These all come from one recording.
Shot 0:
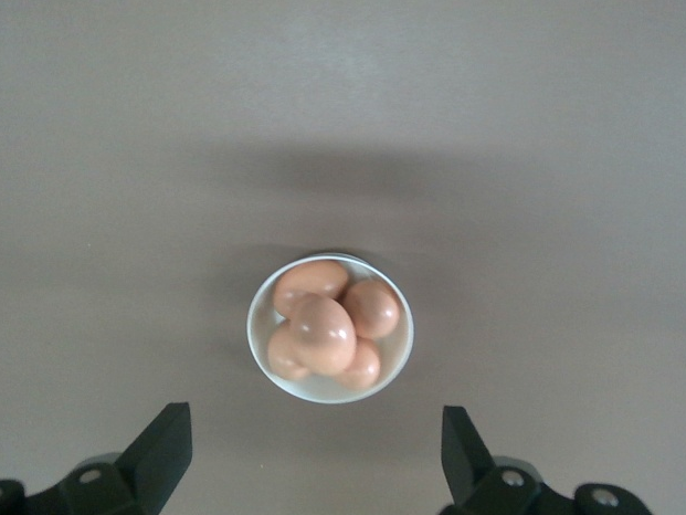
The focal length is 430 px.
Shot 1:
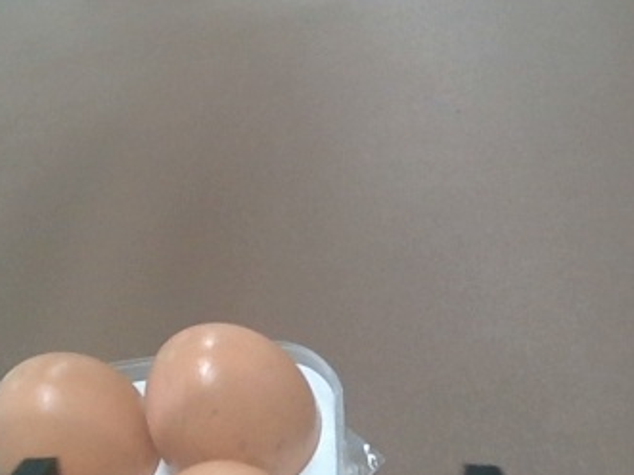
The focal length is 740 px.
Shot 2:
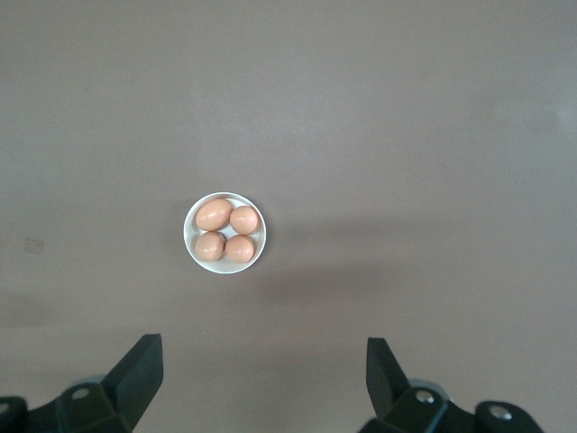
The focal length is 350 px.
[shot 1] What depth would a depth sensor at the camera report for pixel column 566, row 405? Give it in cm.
From where the picture was taken, pixel column 566, row 405 is about 22.1 centimeters away.

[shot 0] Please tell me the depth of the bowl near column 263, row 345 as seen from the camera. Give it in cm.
The bowl near column 263, row 345 lies at roughly 32.6 centimeters from the camera.

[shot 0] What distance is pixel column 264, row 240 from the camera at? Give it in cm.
The range from the camera to pixel column 264, row 240 is 33.8 centimeters.

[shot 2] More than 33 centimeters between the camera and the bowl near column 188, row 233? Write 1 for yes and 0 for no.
1

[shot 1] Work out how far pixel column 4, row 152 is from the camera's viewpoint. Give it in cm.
Pixel column 4, row 152 is at a depth of 43.9 centimeters.

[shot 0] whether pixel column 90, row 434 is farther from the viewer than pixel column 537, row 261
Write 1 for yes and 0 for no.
1

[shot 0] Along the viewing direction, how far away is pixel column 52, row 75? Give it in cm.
The photo places pixel column 52, row 75 at a depth of 30.3 centimeters.

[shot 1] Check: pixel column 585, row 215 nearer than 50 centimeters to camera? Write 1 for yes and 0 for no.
1

